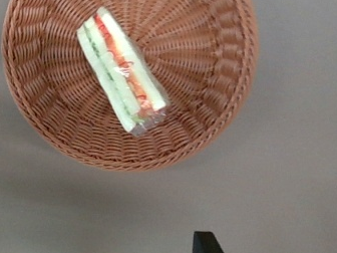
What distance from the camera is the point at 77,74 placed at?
485 mm

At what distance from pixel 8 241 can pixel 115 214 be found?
17.5 cm

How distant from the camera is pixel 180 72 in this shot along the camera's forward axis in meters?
0.497

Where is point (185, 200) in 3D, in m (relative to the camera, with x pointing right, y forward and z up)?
(0.022, 0.582, -0.107)

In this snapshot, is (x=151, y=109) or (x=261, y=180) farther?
(x=261, y=180)

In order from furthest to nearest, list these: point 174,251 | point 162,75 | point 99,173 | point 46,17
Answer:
1. point 174,251
2. point 99,173
3. point 162,75
4. point 46,17

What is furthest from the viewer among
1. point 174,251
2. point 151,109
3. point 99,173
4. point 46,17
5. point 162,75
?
point 174,251

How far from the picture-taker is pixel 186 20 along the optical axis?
1.553 ft

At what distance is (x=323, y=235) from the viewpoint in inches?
24.65

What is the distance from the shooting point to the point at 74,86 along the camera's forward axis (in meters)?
0.492

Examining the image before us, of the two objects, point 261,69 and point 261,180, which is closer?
point 261,69

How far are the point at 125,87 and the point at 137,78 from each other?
0.054 ft

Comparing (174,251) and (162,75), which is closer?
(162,75)

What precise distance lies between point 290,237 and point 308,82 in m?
0.240

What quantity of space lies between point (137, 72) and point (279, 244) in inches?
14.89

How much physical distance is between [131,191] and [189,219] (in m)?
0.099

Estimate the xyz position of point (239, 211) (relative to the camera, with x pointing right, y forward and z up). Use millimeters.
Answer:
(101, 598, -124)

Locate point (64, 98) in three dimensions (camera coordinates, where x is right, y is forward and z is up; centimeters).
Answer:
(-13.6, 49.7, 3.6)

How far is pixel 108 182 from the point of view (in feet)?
1.836

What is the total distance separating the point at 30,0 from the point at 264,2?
28.0 centimetres

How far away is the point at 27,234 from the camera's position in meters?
0.579

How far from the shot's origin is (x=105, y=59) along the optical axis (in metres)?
0.421

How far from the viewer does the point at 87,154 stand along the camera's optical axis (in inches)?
19.14
